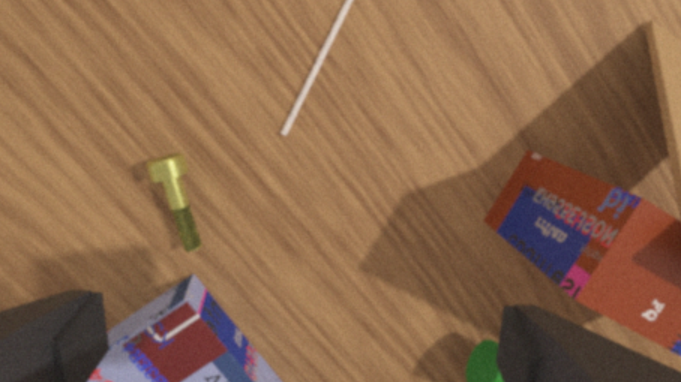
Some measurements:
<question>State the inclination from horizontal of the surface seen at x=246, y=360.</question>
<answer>about 89 degrees</answer>
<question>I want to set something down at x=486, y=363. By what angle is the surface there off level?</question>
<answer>about 90 degrees</answer>
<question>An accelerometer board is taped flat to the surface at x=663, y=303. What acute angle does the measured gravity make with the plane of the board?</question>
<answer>about 90 degrees</answer>
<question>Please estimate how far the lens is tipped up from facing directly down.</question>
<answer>about 17 degrees</answer>
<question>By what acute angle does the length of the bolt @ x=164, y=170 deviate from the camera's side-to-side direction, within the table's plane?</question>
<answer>about 77 degrees</answer>
